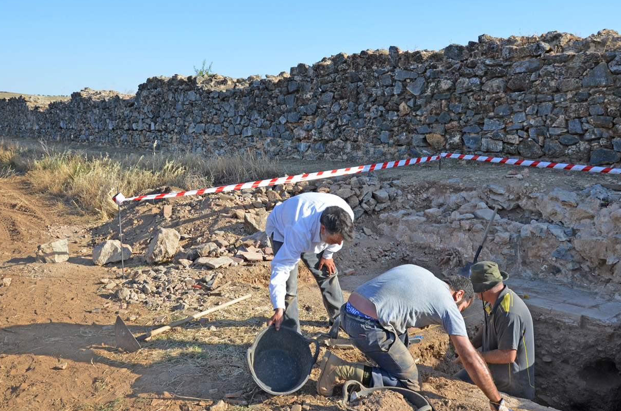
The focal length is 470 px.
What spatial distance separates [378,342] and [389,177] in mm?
5707

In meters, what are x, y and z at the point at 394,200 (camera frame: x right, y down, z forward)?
(1.46, -0.08, 8.13)

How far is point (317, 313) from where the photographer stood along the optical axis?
216 inches

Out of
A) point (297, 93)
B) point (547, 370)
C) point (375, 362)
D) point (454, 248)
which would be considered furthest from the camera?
point (297, 93)

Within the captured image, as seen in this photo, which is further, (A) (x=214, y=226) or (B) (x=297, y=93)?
(B) (x=297, y=93)

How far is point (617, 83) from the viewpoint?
732 cm

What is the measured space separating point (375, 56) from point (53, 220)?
7.57 metres

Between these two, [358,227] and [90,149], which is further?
[90,149]

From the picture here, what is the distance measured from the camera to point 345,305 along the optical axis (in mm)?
3803

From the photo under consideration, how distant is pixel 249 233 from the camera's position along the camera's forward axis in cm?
762

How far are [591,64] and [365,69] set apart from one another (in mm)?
4410

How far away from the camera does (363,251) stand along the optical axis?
292 inches

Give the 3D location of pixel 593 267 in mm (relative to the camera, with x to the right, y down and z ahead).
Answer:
(3663, 804, 6022)

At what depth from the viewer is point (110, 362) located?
168 inches

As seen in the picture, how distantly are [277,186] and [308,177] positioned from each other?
106cm

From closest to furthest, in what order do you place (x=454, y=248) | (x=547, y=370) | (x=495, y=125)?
(x=547, y=370) < (x=454, y=248) < (x=495, y=125)

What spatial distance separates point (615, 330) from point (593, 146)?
3.71 m

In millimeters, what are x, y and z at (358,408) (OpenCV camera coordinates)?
(332, 1398, 3160)

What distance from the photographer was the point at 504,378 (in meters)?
4.14

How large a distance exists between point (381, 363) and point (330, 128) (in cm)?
802

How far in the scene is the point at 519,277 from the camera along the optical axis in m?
6.46

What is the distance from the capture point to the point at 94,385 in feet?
12.7
